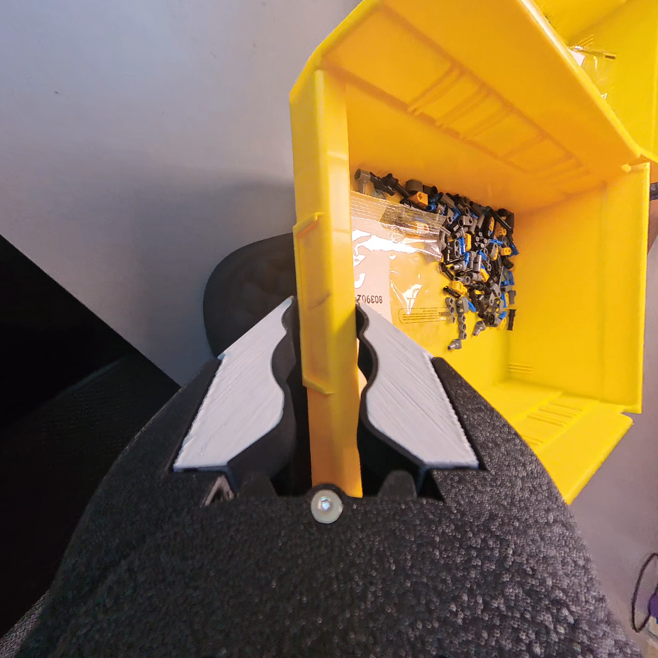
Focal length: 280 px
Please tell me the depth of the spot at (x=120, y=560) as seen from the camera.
Close to 4.8 cm.
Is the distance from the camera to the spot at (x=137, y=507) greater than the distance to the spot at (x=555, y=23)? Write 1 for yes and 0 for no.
0
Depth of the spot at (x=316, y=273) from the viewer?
About 12.3 cm from the camera.
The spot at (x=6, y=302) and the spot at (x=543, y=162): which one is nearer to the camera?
The spot at (x=6, y=302) is in front.
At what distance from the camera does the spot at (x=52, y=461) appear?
I'd estimate 17.6 cm.
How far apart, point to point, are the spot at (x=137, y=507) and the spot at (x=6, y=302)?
Roughly 15.0 cm in a straight line.
